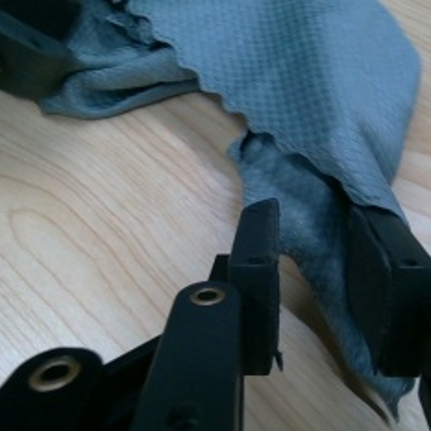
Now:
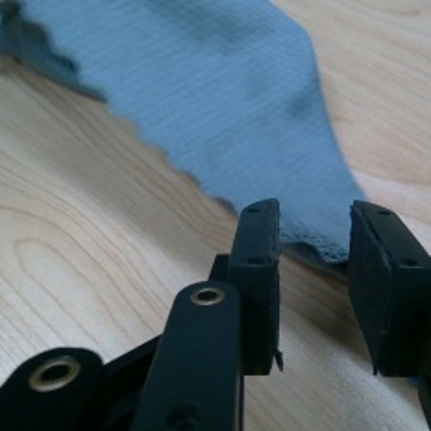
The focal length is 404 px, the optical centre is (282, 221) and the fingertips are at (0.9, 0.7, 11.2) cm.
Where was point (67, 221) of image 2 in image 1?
[65, 190]
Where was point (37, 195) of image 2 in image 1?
[32, 161]
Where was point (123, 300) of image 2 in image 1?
[126, 276]
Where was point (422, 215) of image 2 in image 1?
out of view
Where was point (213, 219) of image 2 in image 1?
[224, 190]
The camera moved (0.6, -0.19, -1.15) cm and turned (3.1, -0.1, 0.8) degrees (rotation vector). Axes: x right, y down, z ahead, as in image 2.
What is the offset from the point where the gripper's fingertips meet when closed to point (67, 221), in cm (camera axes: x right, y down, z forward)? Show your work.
Match in image 1: (65, 190)
Lens distortion: small
Corrected for the turn = (65, 190) rotated by (-3.1, 0.1, -0.8) degrees = (66, 215)
Shift in y = 215 − 221 = -6 px, too small to triangulate
Estimated depth ≈ 15.2 cm
Right of the camera = (x − centre x) × depth ÷ focal length = (67 − 282) × 15.2 ÷ 404 = -8.1 cm
Down from the camera = (y − centre y) × depth ÷ focal length = (221 − 221) × 15.2 ÷ 404 = 0.0 cm
Offset = (right, down, depth) − fingertips = (-8.1, 0.0, 15.2) − (0.9, 0.7, 11.2) = (-9.0, -0.7, 4.0) cm
If I closed now, would that point be between the fingertips? no
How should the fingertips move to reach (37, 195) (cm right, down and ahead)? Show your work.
Match in image 1: (32, 161)
Lens distortion: small
Corrected for the turn = (32, 161) rotated by (-3.1, 0.1, -0.8) degrees = (34, 187)
Shift in y = 187 − 195 = -8 px, too small to triangulate
Estimated depth ≈ 15.8 cm
Right of the camera = (x − centre x) × depth ÷ focal length = (37 − 282) × 15.8 ÷ 404 = -9.6 cm
Down from the camera = (y − centre y) × depth ÷ focal length = (195 − 221) × 15.8 ÷ 404 = -1.0 cm
Offset = (right, down, depth) − fingertips = (-9.6, -1.0, 15.8) − (0.9, 0.7, 11.2) = (-10.5, -1.7, 4.6) cm
If I closed now, would that point be between the fingertips? no
